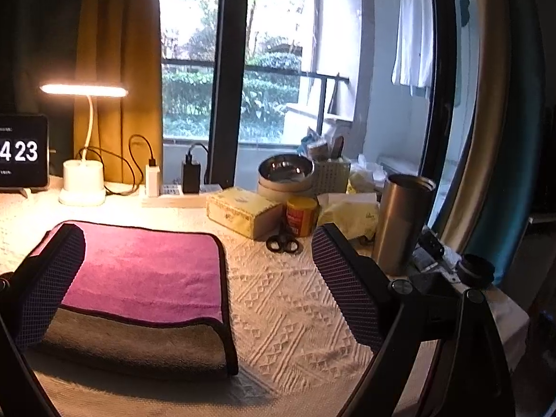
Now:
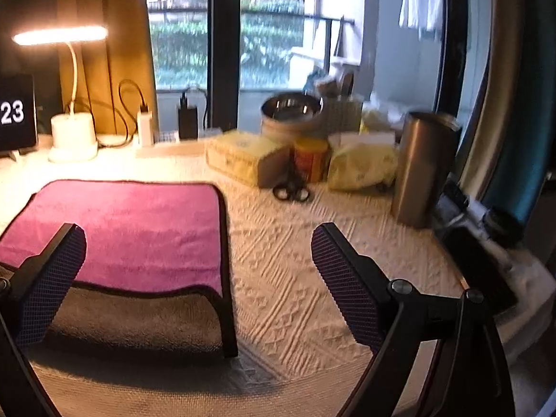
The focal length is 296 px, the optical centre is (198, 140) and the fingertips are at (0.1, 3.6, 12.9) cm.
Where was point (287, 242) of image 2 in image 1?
[278, 286]
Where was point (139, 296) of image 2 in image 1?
[152, 325]
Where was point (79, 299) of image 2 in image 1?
[99, 326]
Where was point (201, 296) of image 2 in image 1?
[207, 326]
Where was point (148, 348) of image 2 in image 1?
[164, 366]
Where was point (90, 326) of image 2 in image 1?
[113, 348]
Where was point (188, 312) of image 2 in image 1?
[196, 339]
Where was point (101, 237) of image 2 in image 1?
[115, 275]
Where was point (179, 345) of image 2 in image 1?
[190, 364]
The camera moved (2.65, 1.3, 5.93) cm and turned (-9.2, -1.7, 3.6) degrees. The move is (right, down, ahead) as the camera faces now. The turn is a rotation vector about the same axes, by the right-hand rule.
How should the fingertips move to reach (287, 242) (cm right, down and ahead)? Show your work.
In image 1: (278, 286)
Lens distortion: too large to triangulate
Depth by eye ≈ 33.3 cm
Right of the camera ≈ 10.7 cm
Down from the camera ≈ 12.4 cm
Offset = (right, down, depth) − fingertips = (10.7, 12.4, 33.3) − (0.1, 3.6, 12.9) = (10.6, 8.8, 20.4) cm
Between the fingers? no
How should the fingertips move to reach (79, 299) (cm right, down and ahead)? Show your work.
In image 1: (99, 326)
Lens distortion: too large to triangulate
Depth by eye ≈ 23.7 cm
Right of the camera ≈ -11.5 cm
Down from the camera ≈ 15.3 cm
Offset = (right, down, depth) − fingertips = (-11.5, 15.3, 23.7) − (0.1, 3.6, 12.9) = (-11.6, 11.7, 10.8) cm
Between the fingers? no
